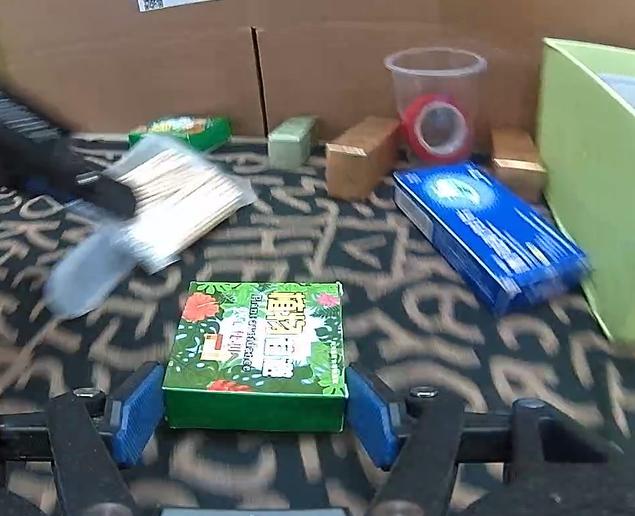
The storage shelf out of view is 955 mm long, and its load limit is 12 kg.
Query: Quick one: depth of the green floral box at (258,354)?
Result: 13.8 cm.
Query: Length of the straight line joining the patterned mat at (324,473) and the blue flat box at (483,228)?
Result: Around 14.2 cm.
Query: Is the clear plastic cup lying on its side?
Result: No, the clear plastic cup is standing upright.
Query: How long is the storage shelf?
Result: The storage shelf is 955 mm long.
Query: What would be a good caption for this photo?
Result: Robot gripper among small boxes on a lettered cloth
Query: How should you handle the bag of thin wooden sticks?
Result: Grip the bag gently so the thin sticks inside don't snap or spill out.
